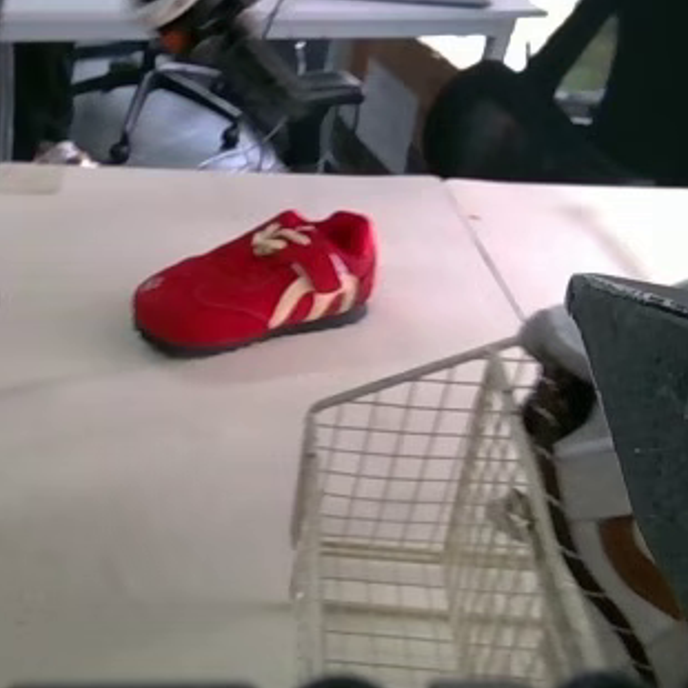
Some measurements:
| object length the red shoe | 16cm |
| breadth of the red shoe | 7cm |
